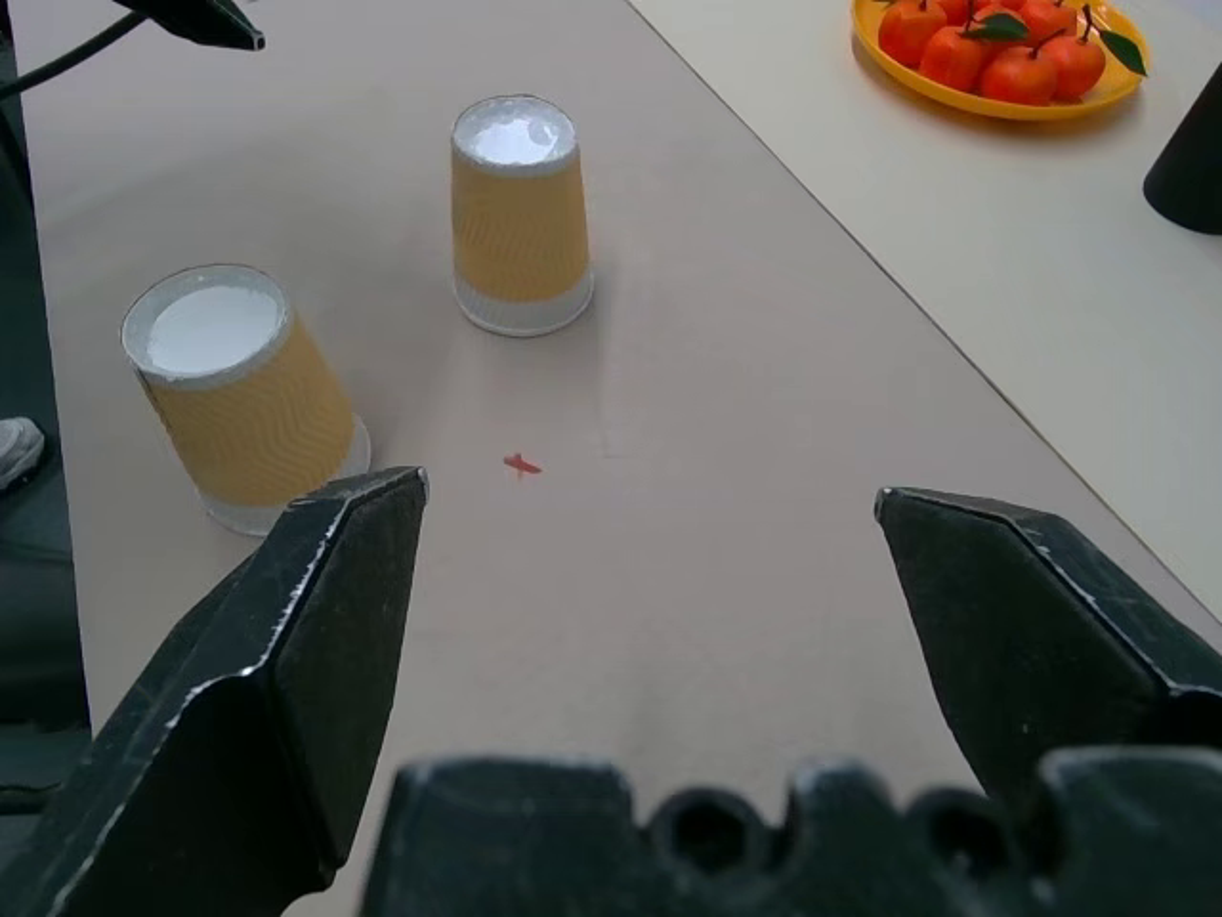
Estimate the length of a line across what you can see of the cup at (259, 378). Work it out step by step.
True span ≈ 5.6 cm
Edge pixels: (169, 433), (316, 345)
Span in pixels = √((316 - 169)² + (433 - 345)²) = 171 px
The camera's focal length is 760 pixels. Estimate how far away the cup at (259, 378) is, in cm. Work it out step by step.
Depth = focal length · true span / span in pixels = 760 · 5.6 / 171 = 24.9 cm
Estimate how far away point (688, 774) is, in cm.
24.8
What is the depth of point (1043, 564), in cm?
7.0
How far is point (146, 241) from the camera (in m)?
0.373
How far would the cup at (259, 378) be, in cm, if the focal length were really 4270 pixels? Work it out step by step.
Depth = focal length · true span / span in pixels = 4270 · 5.6 / 171 = 139.8 cm
